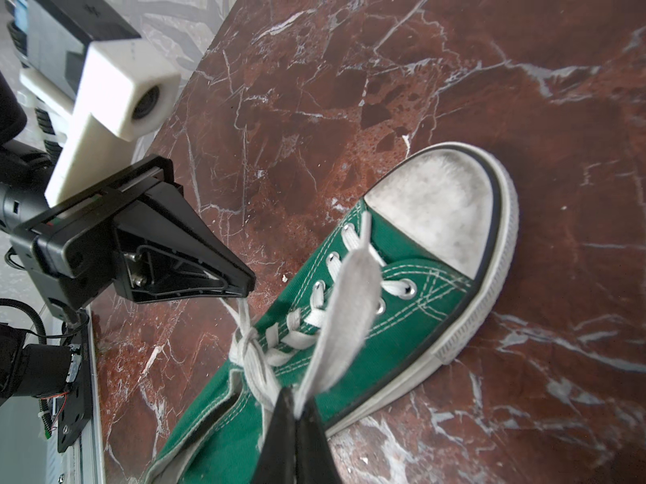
**Question:** Depth of the surface at column 435, row 177 from the viewer? Reply in plain English.
**Answer:** It's roughly 5.7 in from the lens.

**Question:** does the surface at column 600, row 460 sit further than 8.4 in away from the lens
(yes/no)
**Answer:** no

**Question:** How far away from the viewer does the surface at column 184, row 314 sit? Reply in plain English.
**Answer:** Looks like 11.2 in.

**Question:** distance from camera to the surface at column 549, row 163? Reply in plain English.
**Answer:** Looks like 6.3 in.

**Question:** Next, the distance between the surface at column 184, row 314 and the surface at column 383, row 68. Reply in plain English.
**Answer:** That's roughly 11.8 in.

